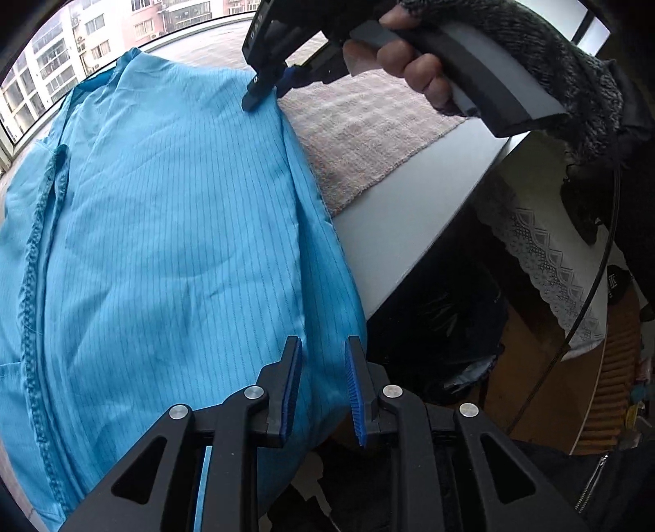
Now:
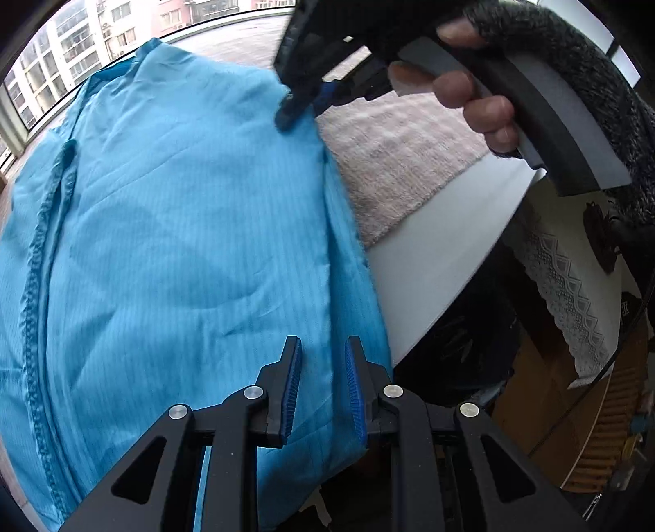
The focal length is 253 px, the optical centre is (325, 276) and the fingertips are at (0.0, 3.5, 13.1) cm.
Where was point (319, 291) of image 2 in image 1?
[290, 247]
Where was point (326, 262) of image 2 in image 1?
[295, 222]
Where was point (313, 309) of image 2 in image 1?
[286, 264]
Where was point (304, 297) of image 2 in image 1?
[278, 254]
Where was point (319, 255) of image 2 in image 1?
[288, 217]
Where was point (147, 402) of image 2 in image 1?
[139, 371]
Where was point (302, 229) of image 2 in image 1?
[272, 197]
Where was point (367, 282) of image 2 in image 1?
[335, 238]
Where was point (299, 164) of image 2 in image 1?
[267, 142]
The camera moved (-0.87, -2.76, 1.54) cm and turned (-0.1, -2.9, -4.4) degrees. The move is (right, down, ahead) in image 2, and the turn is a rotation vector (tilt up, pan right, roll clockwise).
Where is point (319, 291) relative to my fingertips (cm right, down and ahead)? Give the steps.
In image 1: (290, 247)
Lens distortion: small
Corrected for the turn = (290, 247) rotated by (0.1, 2.9, 4.4) degrees = (305, 245)
Shift in y = 245 - 291 = -46 px
Pixels from centre = 245 - 276 = -31 px
Depth = (focal length · move down - pixels from centre · move ahead) / shift = (253 · (-2.76) - (-31) · 1.54) / (-46) = (-698.28 - (-47.74)) / (-46) = -650.54 / (-46) = 14.1 cm
Right of the camera = (x - centre x) · depth / focal length = (319 - 325) · 14.1 / 253 = -0.3 cm
Down from the camera = (y - centre y) · depth / focal length = (291 - 276) · 14.1 / 253 = 0.8 cm
Offset = (right, down, depth) - fingertips = (-0.3, 0.8, 14.1) - (0.0, 3.5, 13.1) = (-0.3, -2.7, 1.0) cm
Is that point where the fingertips would close? no
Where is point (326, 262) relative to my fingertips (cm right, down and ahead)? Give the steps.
In image 1: (295, 222)
Lens distortion: small
Corrected for the turn = (295, 222) rotated by (0.1, 2.9, 4.4) degrees = (312, 220)
Shift in y = 220 - 262 = -42 px
Pixels from centre = 220 - 276 = -56 px
Depth = (focal length · move down - pixels from centre · move ahead) / shift = (253 · (-2.76) - (-56) · 1.54) / (-42) = (-698.28 - (-86.24)) / (-42) = -612.04 / (-42) = 14.6 cm
Right of the camera = (x - centre x) · depth / focal length = (326 - 325) · 14.6 / 253 = 0.1 cm
Down from the camera = (y - centre y) · depth / focal length = (262 - 276) · 14.6 / 253 = -0.8 cm
Offset = (right, down, depth) - fingertips = (0.1, -0.8, 14.6) - (0.0, 3.5, 13.1) = (0.1, -4.3, 1.5) cm
Is that point where the fingertips would close? no
